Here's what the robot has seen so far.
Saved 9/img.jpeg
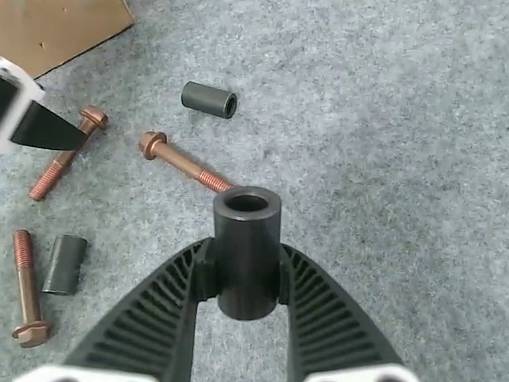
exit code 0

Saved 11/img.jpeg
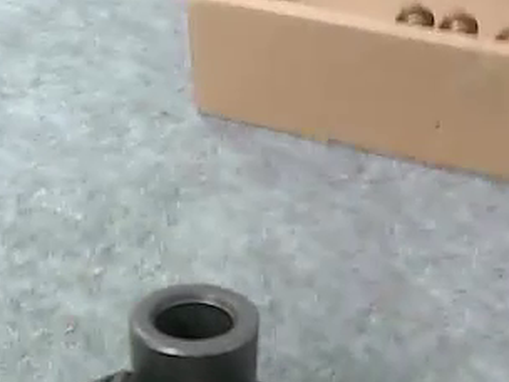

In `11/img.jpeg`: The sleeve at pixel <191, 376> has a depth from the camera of 10.8 centimeters.
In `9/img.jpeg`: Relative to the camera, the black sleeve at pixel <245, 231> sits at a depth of 11.2 centimeters.
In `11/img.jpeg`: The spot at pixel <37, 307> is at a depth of 30.6 centimeters.
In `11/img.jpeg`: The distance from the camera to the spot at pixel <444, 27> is 40.6 centimeters.
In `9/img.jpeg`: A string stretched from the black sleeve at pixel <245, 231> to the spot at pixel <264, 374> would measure 13.3 centimeters.
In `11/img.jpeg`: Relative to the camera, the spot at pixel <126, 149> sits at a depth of 36.7 centimeters.
